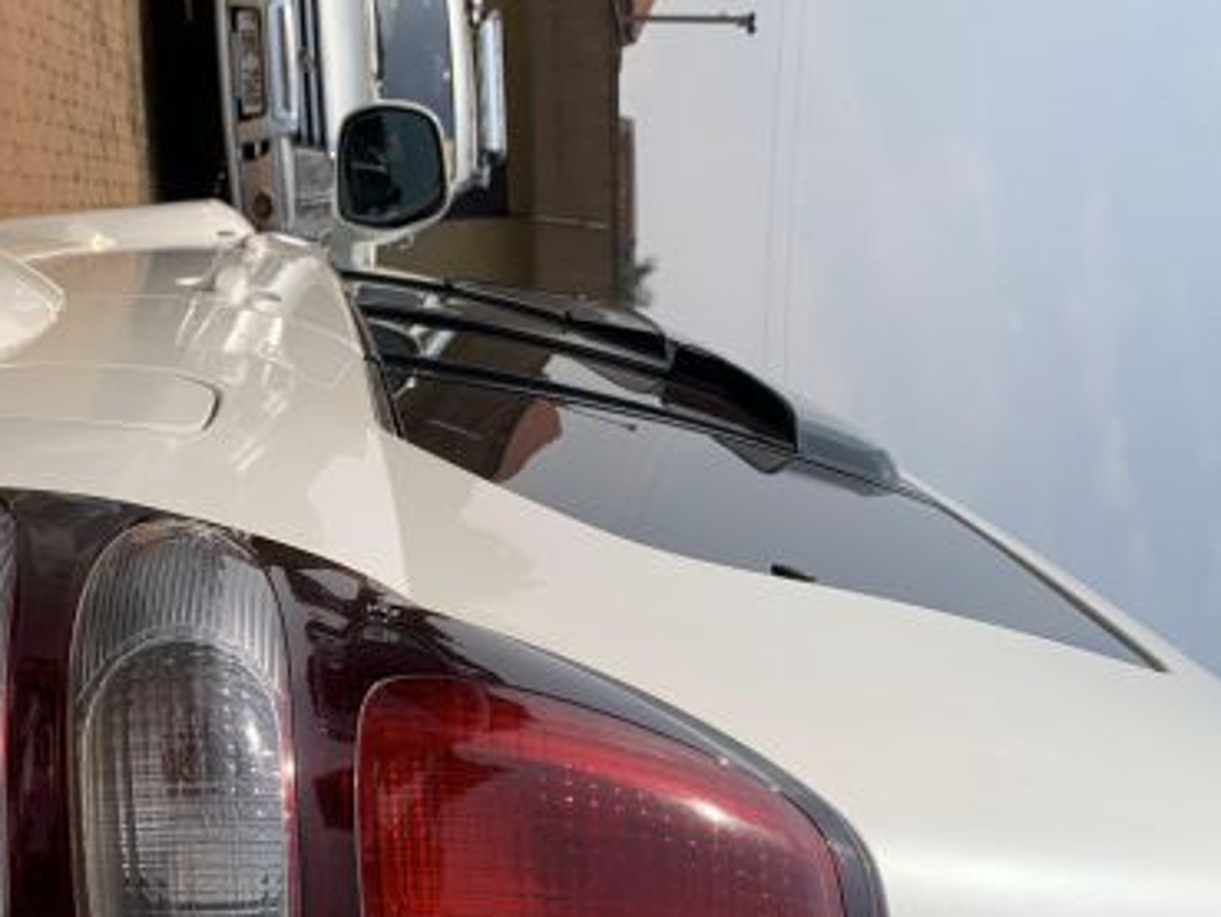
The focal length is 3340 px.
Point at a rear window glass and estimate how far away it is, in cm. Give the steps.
Location: (719, 498)
Edge pixels: (388, 385), (1143, 663)
Size in the image = √((1143 - 388)² + (663 - 385)²) = 805 px
Physical size ≈ 48.2 cm
Depth = focal length × physical size / size in the image = 3340 × 48.2 / 805 = 200.0 cm
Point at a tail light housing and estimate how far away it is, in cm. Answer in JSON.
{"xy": [259, 812], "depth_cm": 149.0}
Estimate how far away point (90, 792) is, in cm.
148.7
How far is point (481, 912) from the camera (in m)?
1.515
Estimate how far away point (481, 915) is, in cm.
151.5
